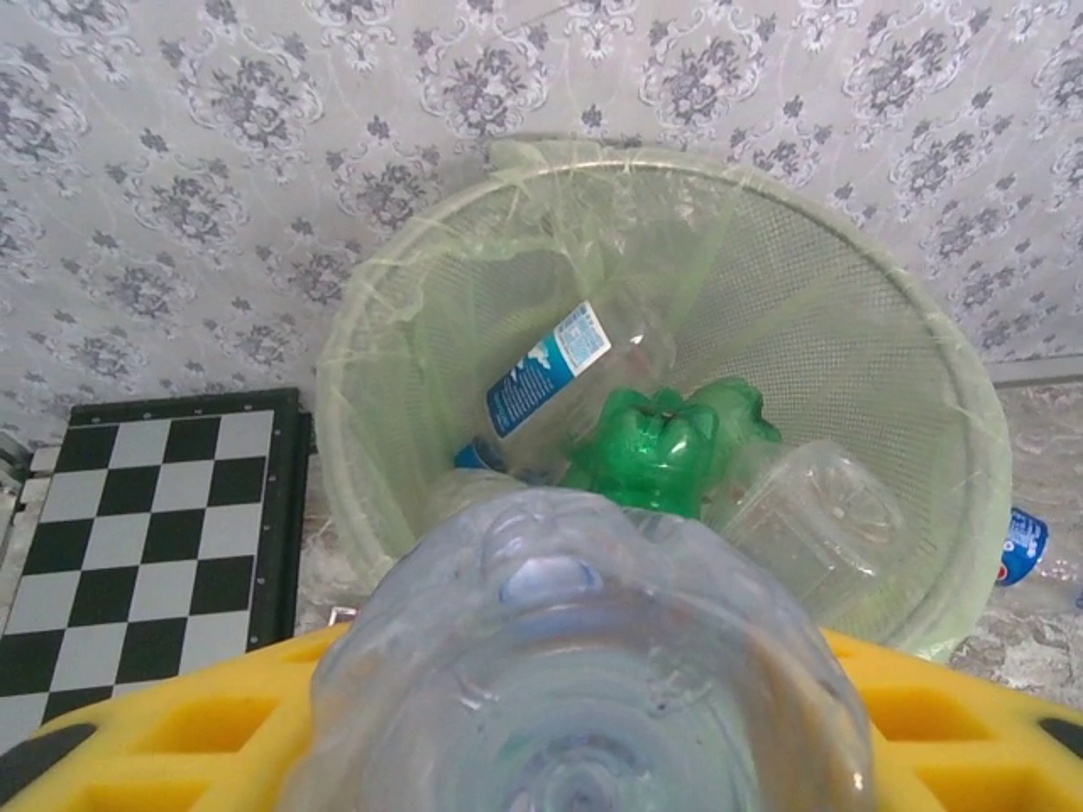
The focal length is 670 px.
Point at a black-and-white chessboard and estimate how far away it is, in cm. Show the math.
Position in the image: (153, 525)
Edges: (22, 571), (295, 571)
Span in the image = 295 - 22 = 273 px
True span: about 18.5 cm
Depth = focal length * true span / span in the image = 670 * 18.5 / 273 = 45.4 cm
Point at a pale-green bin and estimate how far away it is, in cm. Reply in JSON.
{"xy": [948, 389], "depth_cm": 26.8}
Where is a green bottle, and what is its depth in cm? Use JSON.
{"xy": [667, 444], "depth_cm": 30.7}
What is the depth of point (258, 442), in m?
0.516
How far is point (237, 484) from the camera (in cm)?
49.6
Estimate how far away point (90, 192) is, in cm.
36.4
